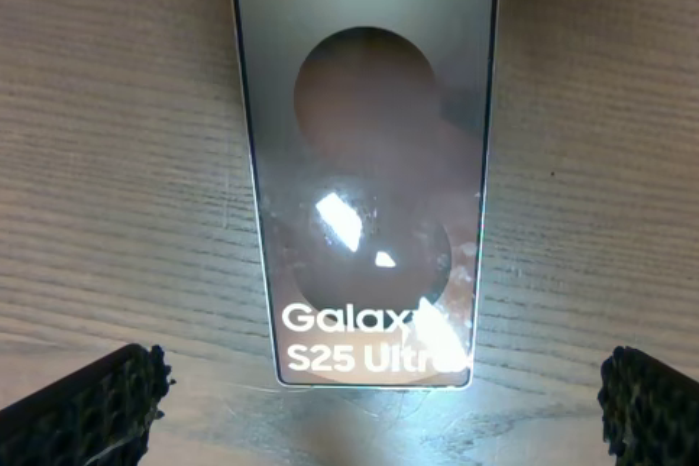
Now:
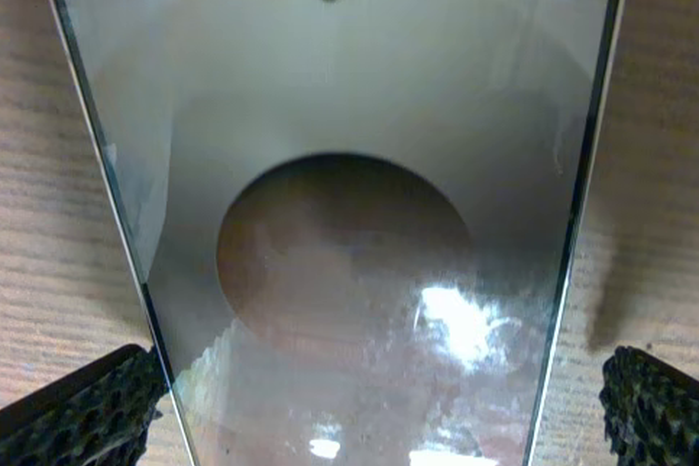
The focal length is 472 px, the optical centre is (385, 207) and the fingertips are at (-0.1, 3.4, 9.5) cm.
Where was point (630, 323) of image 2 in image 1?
[538, 153]
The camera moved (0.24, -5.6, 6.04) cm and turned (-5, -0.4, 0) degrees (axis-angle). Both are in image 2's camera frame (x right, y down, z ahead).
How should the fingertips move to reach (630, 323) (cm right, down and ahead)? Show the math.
Same point in image 1: (538, 153)
Lens distortion: small
Corrected for the turn = (538, 153) rotated by (5, 0.4, 0) degrees = (544, 111)
Disparity in y = 111 − 323 = -212 px
Pixels from centre = 111 − 207 = -96 px
Depth = (focal length × move down − pixels from centre × move ahead) ÷ disparity = (472 × (-5.6) − (-96) × 6.04) ÷ (-212) = (-2643.2 − (-579.84)) ÷ (-212) = -2063.36 ÷ (-212) = 9.7 cm
Right of the camera = (x − centre x) × depth ÷ focal length = (630 − 385) × 9.7 ÷ 472 = 5.0 cm
Down from the camera = (y − centre y) × depth ÷ focal length = (323 − 207) × 9.7 ÷ 472 = 2.4 cm
Offset = (right, down, depth) − fingertips = (5.0, 2.4, 9.7) − (-0.1, 3.4, 9.5) = (5.1, -1.0, 0.2) cm
Between the fingers? no
